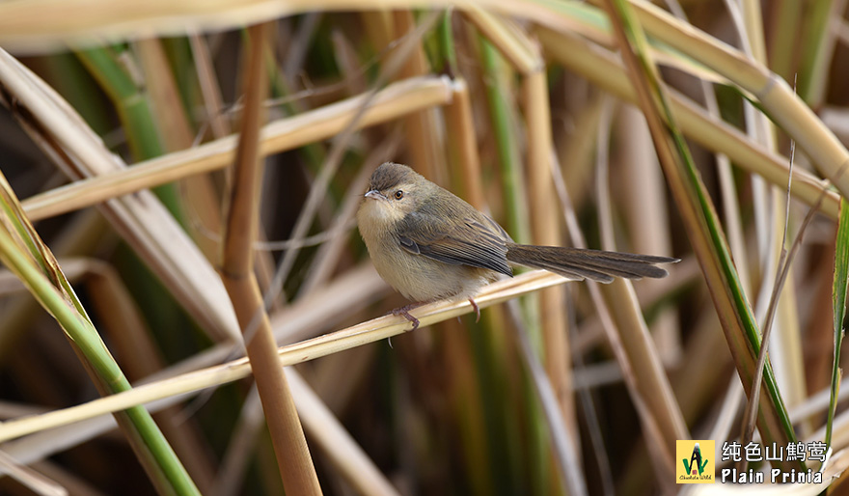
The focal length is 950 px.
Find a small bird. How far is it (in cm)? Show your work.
Position in the image: (461, 243)
Endpoints: (357, 220), (664, 275)
Size in pixels = sqrt((664 - 357)**2 + (275 - 220)**2) = 312 px
Actual size ~ 10.8 cm
Distance from the camera = focal length * actual size / size in pixels = 950 * 10.8 / 312 = 32.9 cm
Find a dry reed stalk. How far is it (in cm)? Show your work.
Position in the image: (548, 236)
Endpoints: (539, 60), (574, 448)
Size in pixels = sqrt((574 - 539)**2 + (448 - 60)**2) = 390 px
Actual size ~ 14.7 cm
Distance from the camera = focal length * actual size / size in pixels = 950 * 14.7 / 390 = 35.8 cm
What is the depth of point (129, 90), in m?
0.350
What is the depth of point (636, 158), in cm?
44.9
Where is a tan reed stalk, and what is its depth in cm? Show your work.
Position in the image: (227, 146)
Endpoints: (27, 209), (450, 85)
Size in pixels = sqrt((450 - 27)**2 + (209 - 85)**2) = 441 px
Actual size ~ 14.0 cm
Distance from the camera = focal length * actual size / size in pixels = 950 * 14.0 / 441 = 30.2 cm
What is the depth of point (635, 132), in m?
0.446
